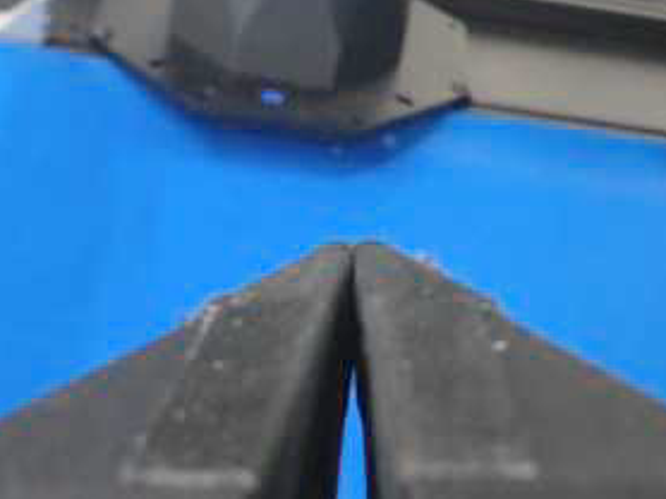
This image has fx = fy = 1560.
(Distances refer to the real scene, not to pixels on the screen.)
Going straight from point <590, 116> to point <219, 147> covers 22.3 cm.
From where the picture was taken, point <382, 56> is about 80.4 cm away.
In camera coordinates, point <590, 116> has a depth of 86.1 cm.
The estimated distance from point <85, 298> to point <46, 77> is 19.6 cm.
The depth of point <171, 92> is 77.8 cm.
Point <219, 147> has a depth from the camera of 76.2 cm.
